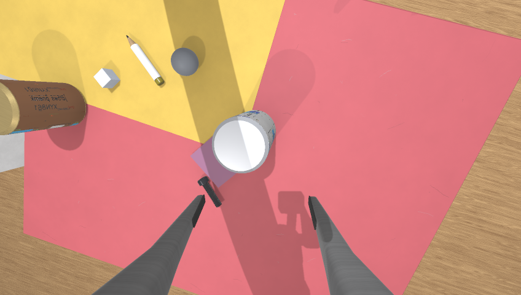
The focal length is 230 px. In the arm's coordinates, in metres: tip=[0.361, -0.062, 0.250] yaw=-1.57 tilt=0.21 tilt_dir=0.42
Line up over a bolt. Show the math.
Bolt: pixel (209, 190)
Where the gripper would land: (276, 138)
Offset right in the picture ≈ -0.113 m
Offset up in the picture ≈ -0.090 m
Picture right, in the arm's axes = (cos(yaw), sin(yaw)) = (cos(-1.57), sin(-1.57)) = (0.001, -1.000)
Picture up, in the arm's axes = (-sin(yaw), cos(yaw)) = (1.000, 0.001)
Move = offset right · picture right + offset up · picture up = -0.113 · (0.001, -1.000) + (-0.090) · (1.000, 0.001) = (-0.090, 0.113) m
Goal = tip + move = (0.361, -0.062) + (-0.090, 0.113) = (0.271, 0.051) m
Distance to move = √((-0.090)² + 0.113²) = 0.144 m
Lined up before the move (within 0.02 m)? 0.144 ≥ 0.02, so no
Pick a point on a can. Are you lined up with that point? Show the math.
Can: pixel (244, 141)
Where the gripper would land: (276, 138)
Offset right in the picture ≈ -0.028 m
Offset up in the picture ≈ 0.020 m
Picture right, in the arm's axes = (cos(yaw), sin(yaw)) = (cos(-1.57), sin(-1.57)) = (0.001, -1.000)
Picture up, in the arm's axes = (-sin(yaw), cos(yaw)) = (1.000, 0.001)
Move = offset right · picture right + offset up · picture up = -0.028 · (0.001, -1.000) + 0.020 · (1.000, 0.001) = (0.020, 0.028) m
Goal = tip + move = (0.361, -0.062) + (0.020, 0.028) = (0.381, -0.034) m
Distance to move = √(0.020² + 0.028²) = 0.034 m
Lined up (within 0.02 m)? 0.034 ≥ 0.02, so no
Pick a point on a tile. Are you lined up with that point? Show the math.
Tile: pixel (211, 164)
Where the gripper would land: (276, 138)
Offset right in the picture ≈ -0.109 m
Offset up in the picture ≈ -0.044 m
Picture right, in the arm's axes = (cos(yaw), sin(yaw)) = (cos(-1.57), sin(-1.57)) = (0.001, -1.000)
Picture up, in the arm's axes = (-sin(yaw), cos(yaw)) = (1.000, 0.001)
Move = offset right · picture right + offset up · picture up = -0.109 · (0.001, -1.000) + (-0.044) · (1.000, 0.001) = (-0.044, 0.109) m
Goal = tip + move = (0.361, -0.062) + (-0.044, 0.109) = (0.317, 0.047) m
Distance to move = √((-0.044)² + 0.109²) = 0.118 m
Lined up (within 0.02 m)? 0.118 ≥ 0.02, so no
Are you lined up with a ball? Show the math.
Ball: pixel (184, 61)
Where the gripper would land: (276, 138)
Offset right in the picture ≈ -0.129 m
Offset up in the picture ≈ 0.117 m
Picture right, in the arm's axes = (cos(yaw), sin(yaw)) = (cos(-1.57), sin(-1.57)) = (0.001, -1.000)
Picture up, in the arm's axes = (-sin(yaw), cos(yaw)) = (1.000, 0.001)
Move = offset right · picture right + offset up · picture up = -0.129 · (0.001, -1.000) + 0.117 · (1.000, 0.001) = (0.117, 0.129) m
Goal = tip + move = (0.361, -0.062) + (0.117, 0.129) = (0.478, 0.067) m
Distance to move = √(0.117² + 0.129²) = 0.174 m
Lined up (within 0.02 m)? 0.174 ≥ 0.02, so no
